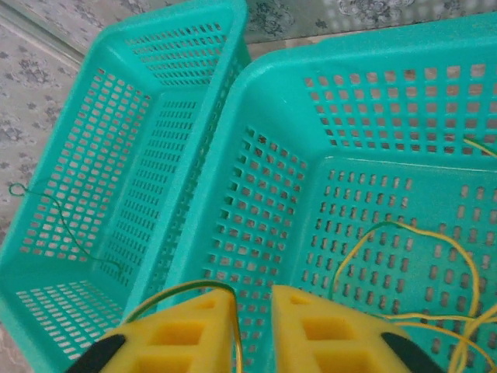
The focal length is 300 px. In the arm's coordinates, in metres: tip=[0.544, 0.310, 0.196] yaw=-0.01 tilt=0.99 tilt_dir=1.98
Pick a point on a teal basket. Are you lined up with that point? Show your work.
Teal basket: at (121, 163)
Where the gripper would land if it went straight down: (371, 313)
Offset right in the image ≈ -0.298 m
Offset up in the image ≈ 0.204 m
Image right, in the arm's axes = (cos(yaw), sin(yaw)) = (cos(-0.01), sin(-0.01)) = (1.000, -0.010)
Image up, in the arm's axes = (-sin(yaw), cos(yaw)) = (0.010, 1.000)
Move = offset right × image right + offset up × image up = -0.298 × (1.000, -0.010) + 0.204 × (0.010, 1.000) = (-0.296, 0.207) m
New position = tip + move = (0.544, 0.310) + (-0.296, 0.207) = (0.248, 0.517) m
Length of the move = √((-0.296)² + 0.207²) = 0.361 m
Lined up (within 0.02 m)? 0.361 ≥ 0.02, so no
